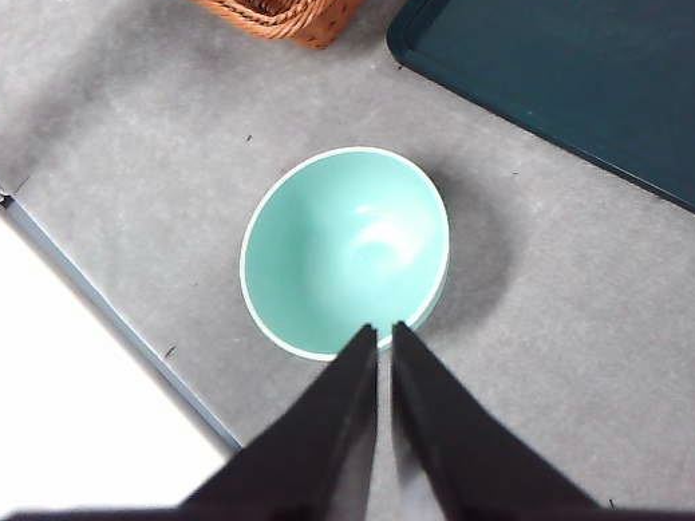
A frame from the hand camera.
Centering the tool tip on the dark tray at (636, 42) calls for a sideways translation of 16 centimeters to the right.
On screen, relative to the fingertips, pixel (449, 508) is lower.
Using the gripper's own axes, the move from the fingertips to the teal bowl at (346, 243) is 2 centimeters to the left, 9 centimeters down and 24 centimeters forward.
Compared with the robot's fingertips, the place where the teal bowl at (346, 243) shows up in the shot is higher.
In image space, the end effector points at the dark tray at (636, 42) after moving up.
